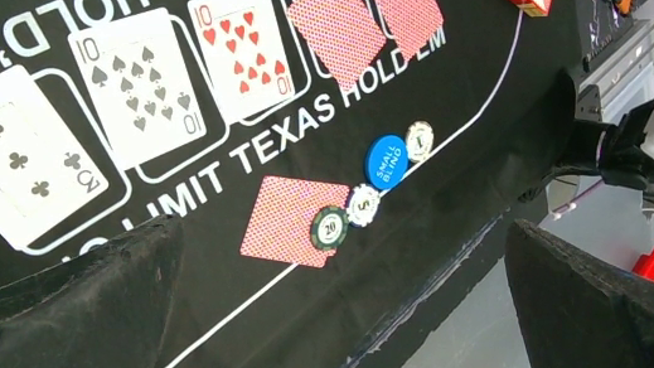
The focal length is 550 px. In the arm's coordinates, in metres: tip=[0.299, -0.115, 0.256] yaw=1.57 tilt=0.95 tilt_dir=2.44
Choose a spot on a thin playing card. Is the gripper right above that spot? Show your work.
Thin playing card: pixel (328, 13)
Where the gripper would land: (79, 129)
Gap right in the image ≈ 0.188 m
Gap up in the image ≈ 0.074 m
Image right, in the arm's axes = (cos(yaw), sin(yaw)) = (cos(1.57), sin(1.57)) = (0.001, 1.000)
Image up, in the arm's axes = (-sin(yaw), cos(yaw)) = (-1.000, 0.001)
Move = gap right * image right + gap up * image up = 0.188 * (0.001, 1.000) + 0.074 * (-1.000, 0.001) = (-0.074, 0.188) m
Target = tip + move = (0.299, -0.115) + (-0.074, 0.188) = (0.225, 0.073) m
Length of the move = sqrt((-0.074)^2 + 0.188^2) = 0.202 m
Lined up (within 0.02 m)? 0.202 >= 0.02, so no
